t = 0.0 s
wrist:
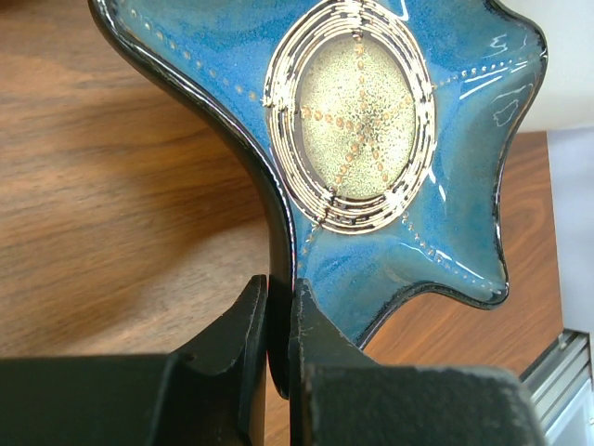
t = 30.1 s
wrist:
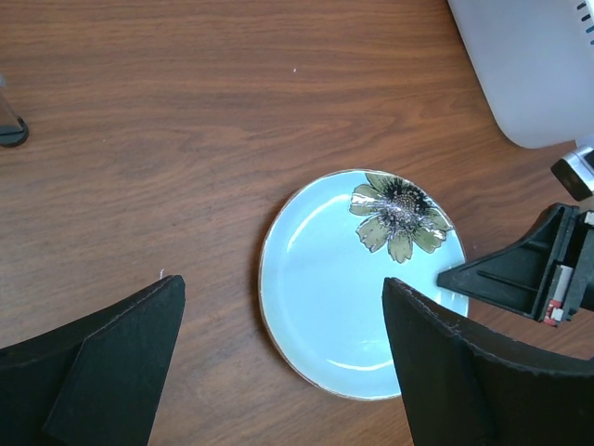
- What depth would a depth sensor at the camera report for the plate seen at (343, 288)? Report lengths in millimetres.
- Approx. 325 millimeters
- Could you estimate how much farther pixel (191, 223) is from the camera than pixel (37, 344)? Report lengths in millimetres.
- Approx. 210 millimeters
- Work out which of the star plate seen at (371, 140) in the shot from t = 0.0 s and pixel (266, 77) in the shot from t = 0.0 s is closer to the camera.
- Pixel (266, 77) in the shot from t = 0.0 s
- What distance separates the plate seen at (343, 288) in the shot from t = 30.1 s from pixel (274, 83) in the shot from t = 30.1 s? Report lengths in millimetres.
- Approx. 200 millimeters
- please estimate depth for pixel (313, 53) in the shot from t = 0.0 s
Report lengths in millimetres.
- Approx. 149 millimeters
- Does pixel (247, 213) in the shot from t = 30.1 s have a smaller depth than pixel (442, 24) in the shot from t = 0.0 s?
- No
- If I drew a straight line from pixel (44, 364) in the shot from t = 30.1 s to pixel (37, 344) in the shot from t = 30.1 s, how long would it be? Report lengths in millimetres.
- Approx. 15 millimeters
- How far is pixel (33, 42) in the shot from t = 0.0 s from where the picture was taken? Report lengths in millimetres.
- Approx. 168 millimeters
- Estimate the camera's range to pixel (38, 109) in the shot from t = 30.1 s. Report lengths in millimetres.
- Approx. 255 millimeters
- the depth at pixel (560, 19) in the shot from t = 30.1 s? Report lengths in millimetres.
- Approx. 345 millimeters
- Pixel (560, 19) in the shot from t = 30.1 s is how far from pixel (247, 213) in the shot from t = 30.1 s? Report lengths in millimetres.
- Approx. 352 millimeters
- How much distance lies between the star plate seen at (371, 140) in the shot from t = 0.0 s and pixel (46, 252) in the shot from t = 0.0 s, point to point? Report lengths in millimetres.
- Approx. 166 millimeters
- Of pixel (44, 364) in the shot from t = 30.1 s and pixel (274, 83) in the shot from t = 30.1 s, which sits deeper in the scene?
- Pixel (274, 83) in the shot from t = 30.1 s
